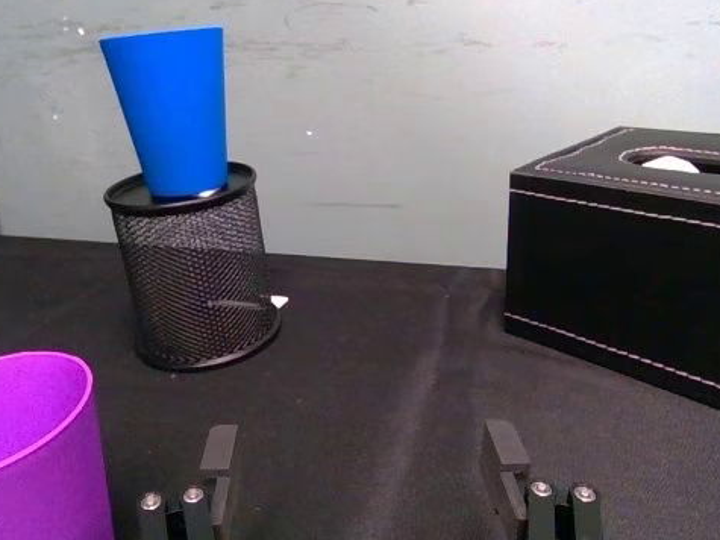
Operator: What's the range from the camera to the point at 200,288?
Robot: 31.5 cm
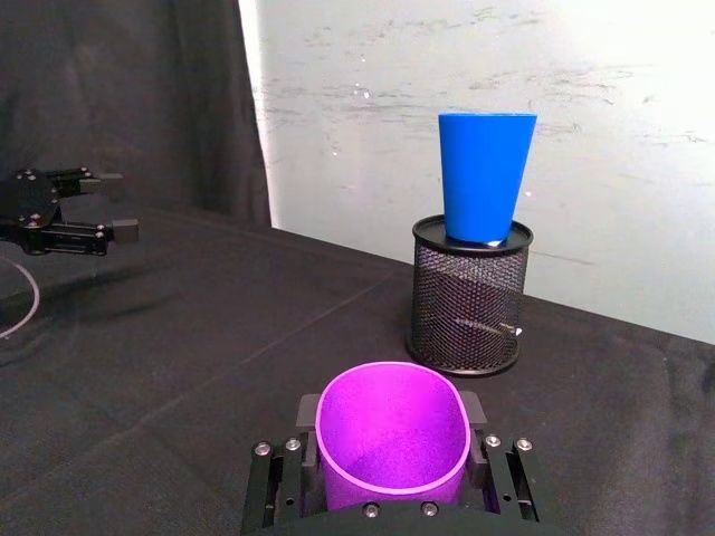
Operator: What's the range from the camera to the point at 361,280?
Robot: 48.0 cm
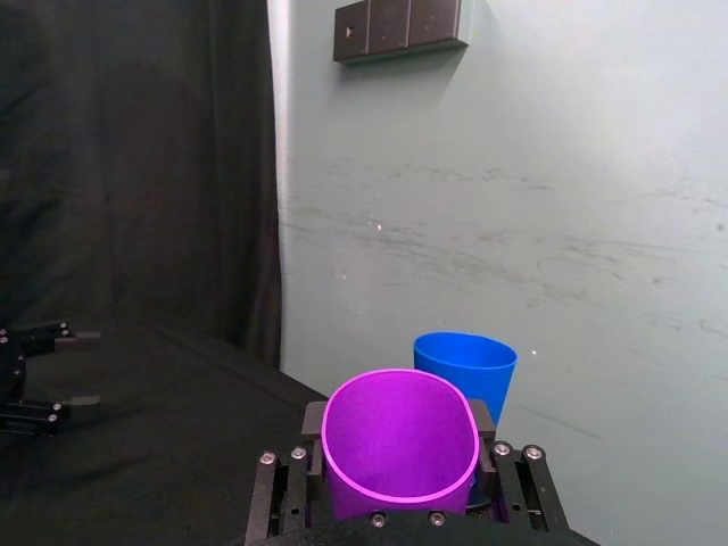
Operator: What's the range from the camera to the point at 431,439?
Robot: 16.4 cm
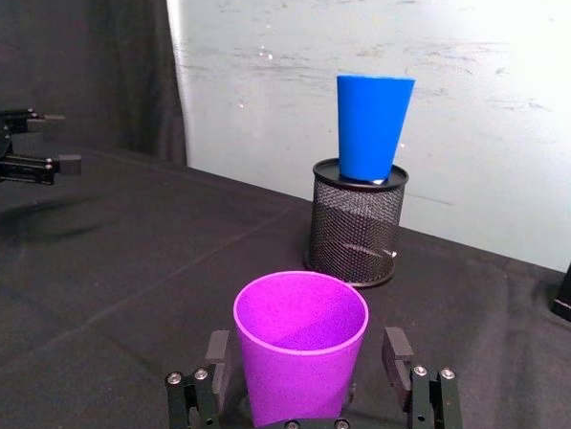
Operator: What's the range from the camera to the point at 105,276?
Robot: 34.0 cm
